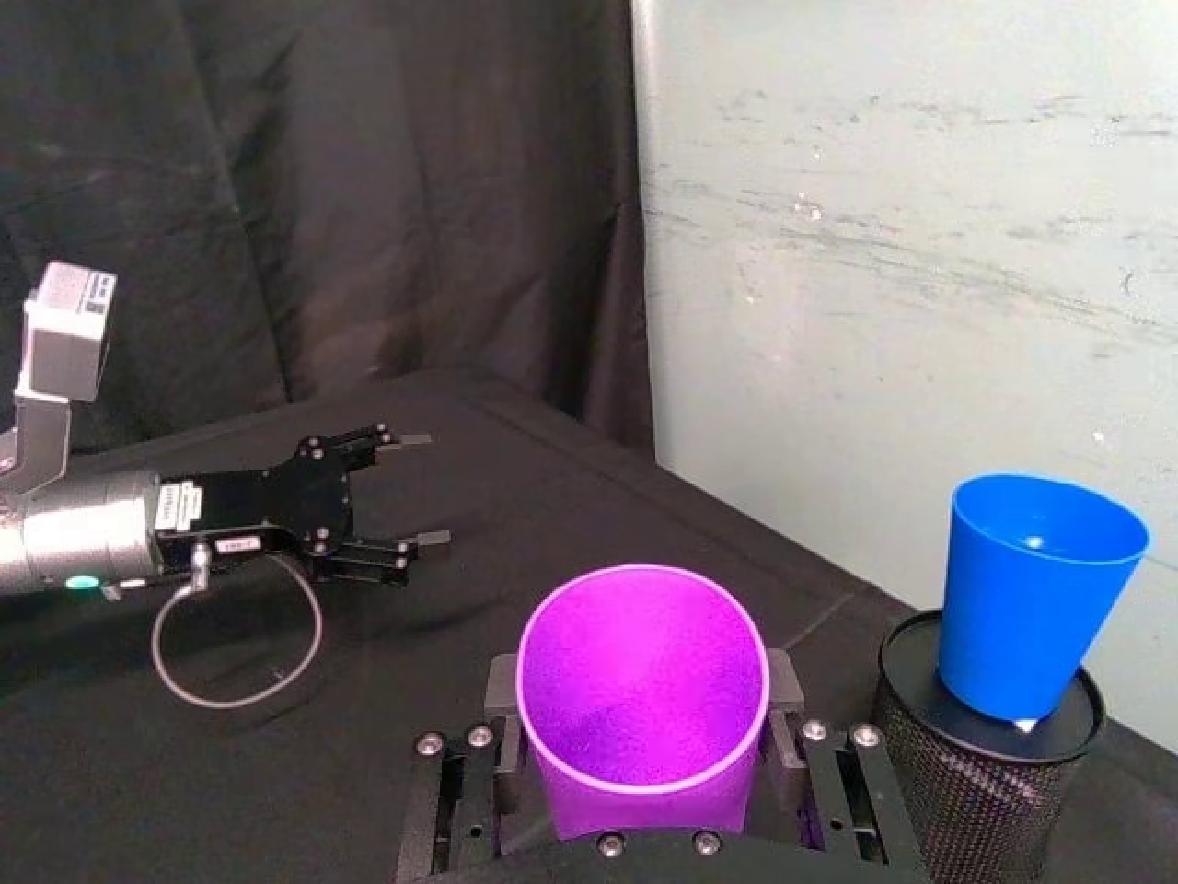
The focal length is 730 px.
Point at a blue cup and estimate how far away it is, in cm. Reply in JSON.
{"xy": [1020, 584], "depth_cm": 24.9}
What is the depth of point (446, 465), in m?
0.679
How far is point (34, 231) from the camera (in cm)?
66.2
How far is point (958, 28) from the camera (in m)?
0.606
